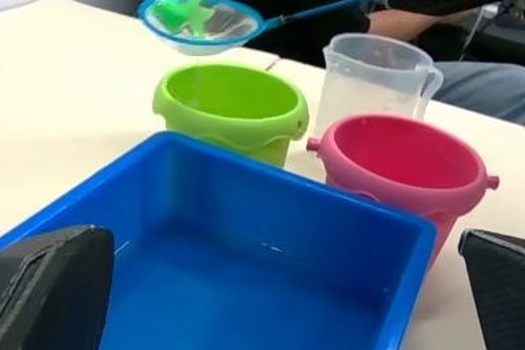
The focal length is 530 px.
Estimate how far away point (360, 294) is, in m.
0.351
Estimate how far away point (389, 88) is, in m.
0.456
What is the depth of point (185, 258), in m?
0.363
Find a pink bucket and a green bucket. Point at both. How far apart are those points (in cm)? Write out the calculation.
Pink bucket: at (398, 162), depth ≈ 40.9 cm
Green bucket: at (243, 122), depth ≈ 37.7 cm
Offset in the image plane ≈ 12.1 cm
Depth offset = 40.9 - 37.7 = 3.2 cm
Straight-line distance = √(offset in the image plane² + depth offset²) = √(12.1² + 3.2²) = 12.5 cm
